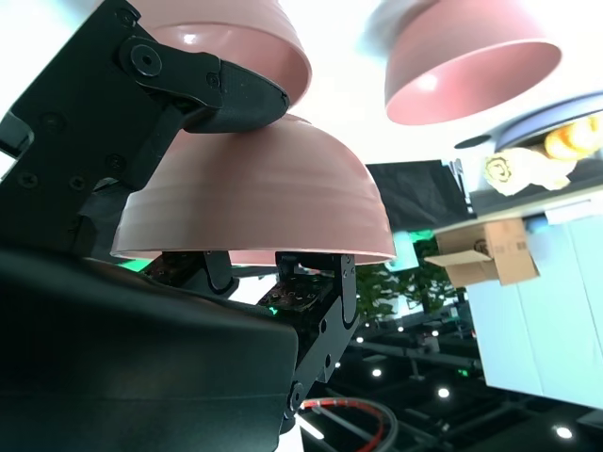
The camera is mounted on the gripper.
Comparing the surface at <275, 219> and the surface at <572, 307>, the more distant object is the surface at <572, 307>.
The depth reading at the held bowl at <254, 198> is 0.109 m.
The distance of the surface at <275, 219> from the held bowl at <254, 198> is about 0.009 m.
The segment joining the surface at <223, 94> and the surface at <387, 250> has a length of 0.077 m.
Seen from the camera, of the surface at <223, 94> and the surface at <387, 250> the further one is the surface at <387, 250>.
